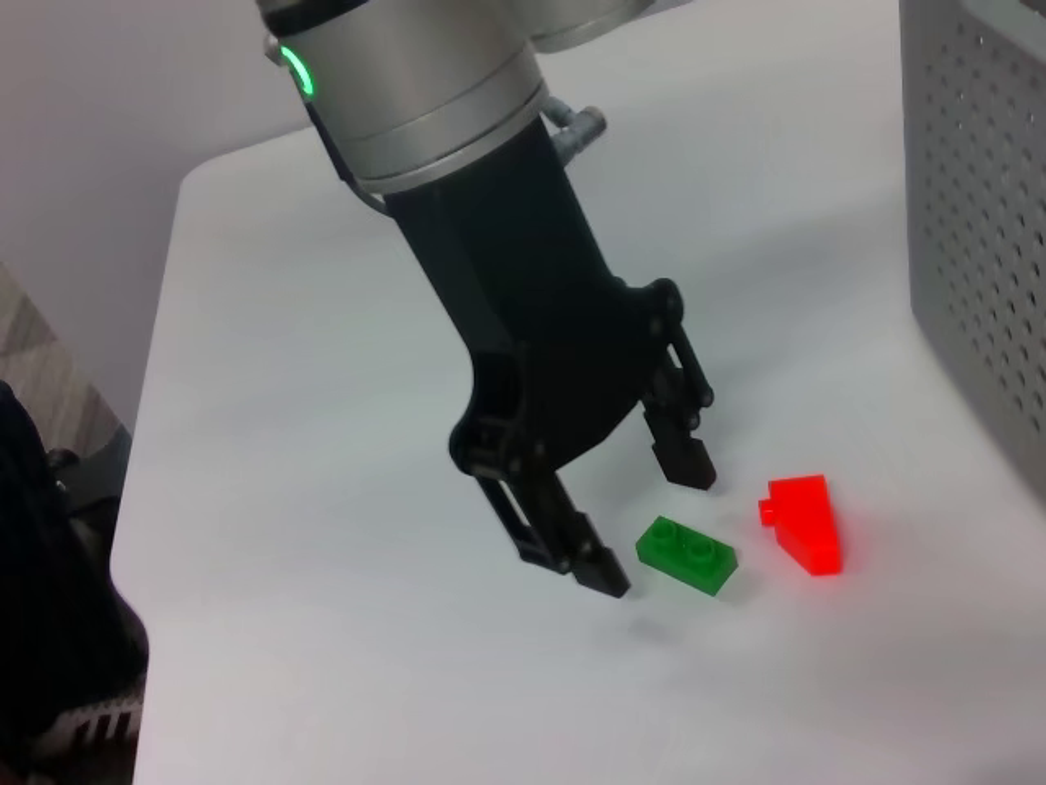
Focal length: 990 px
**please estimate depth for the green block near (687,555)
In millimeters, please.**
335mm

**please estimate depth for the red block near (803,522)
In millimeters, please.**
327mm

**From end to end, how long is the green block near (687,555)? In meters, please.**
0.032m

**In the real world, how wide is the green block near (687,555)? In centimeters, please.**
1.7cm

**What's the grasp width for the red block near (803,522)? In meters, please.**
0.020m

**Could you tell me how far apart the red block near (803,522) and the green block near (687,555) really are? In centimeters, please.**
4.0cm

